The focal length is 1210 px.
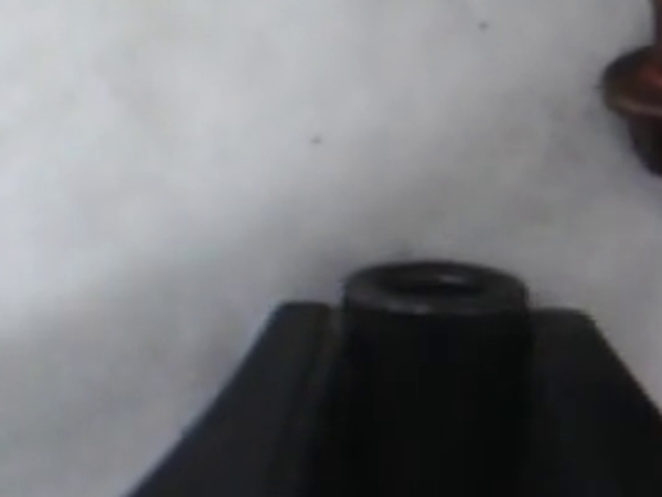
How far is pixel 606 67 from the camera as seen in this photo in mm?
123

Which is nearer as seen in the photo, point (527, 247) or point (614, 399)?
point (614, 399)

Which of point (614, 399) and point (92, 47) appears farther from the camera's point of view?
point (92, 47)

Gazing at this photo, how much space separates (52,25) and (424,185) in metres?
0.040

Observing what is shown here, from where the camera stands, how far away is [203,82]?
0.121 m

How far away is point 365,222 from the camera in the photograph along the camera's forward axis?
0.409 ft

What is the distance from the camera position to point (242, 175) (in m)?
0.123

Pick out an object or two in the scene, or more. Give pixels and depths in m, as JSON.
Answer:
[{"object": "black sleeve", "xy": [431, 458], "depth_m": 0.108}]

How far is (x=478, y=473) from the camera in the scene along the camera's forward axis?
10.9cm

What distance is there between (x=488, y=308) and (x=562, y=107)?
27mm

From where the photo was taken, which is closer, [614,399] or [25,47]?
[614,399]

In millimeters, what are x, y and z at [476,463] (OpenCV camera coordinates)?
(13, 19, 109)

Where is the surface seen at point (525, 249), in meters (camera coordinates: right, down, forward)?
(0.020, 0.000, 0.126)

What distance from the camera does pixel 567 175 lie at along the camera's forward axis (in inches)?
4.92

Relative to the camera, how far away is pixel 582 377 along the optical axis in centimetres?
10.1

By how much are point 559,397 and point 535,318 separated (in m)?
0.017

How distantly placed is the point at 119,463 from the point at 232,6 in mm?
47

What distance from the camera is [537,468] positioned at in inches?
4.19
